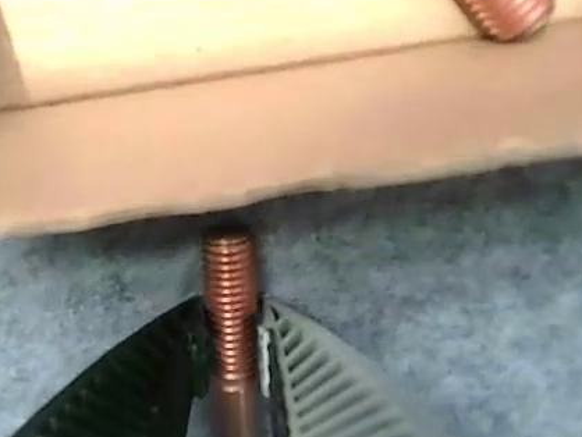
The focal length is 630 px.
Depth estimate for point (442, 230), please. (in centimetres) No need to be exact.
13cm.
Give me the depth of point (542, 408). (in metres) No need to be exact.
0.14m.
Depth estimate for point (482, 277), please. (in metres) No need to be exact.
0.13m.
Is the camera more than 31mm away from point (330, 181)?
Yes.
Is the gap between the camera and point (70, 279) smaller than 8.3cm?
No.
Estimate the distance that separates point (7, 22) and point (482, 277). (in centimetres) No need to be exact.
10cm.
